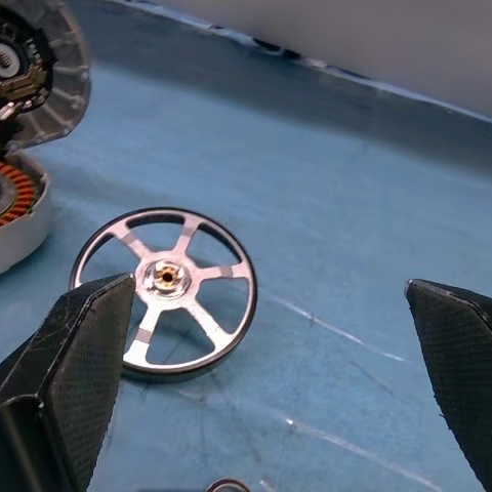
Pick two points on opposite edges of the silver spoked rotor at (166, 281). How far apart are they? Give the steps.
Actual size ≈ 8.4 cm
Edge pixels: (121, 216), (221, 360)
Size in the image = √((221 − 121)² + (360 − 216)²) = 175 px
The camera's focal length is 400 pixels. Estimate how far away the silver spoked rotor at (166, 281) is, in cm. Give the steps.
Distance = focal length × actual size / size in the image = 400 × 8.4 / 175 = 19.2 cm
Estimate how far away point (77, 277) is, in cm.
17.7
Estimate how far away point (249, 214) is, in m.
0.282
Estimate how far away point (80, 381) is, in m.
0.067
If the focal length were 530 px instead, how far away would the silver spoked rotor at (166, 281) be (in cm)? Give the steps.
Distance = focal length × actual size / size in the image = 530 × 8.4 / 175 = 25.4 cm
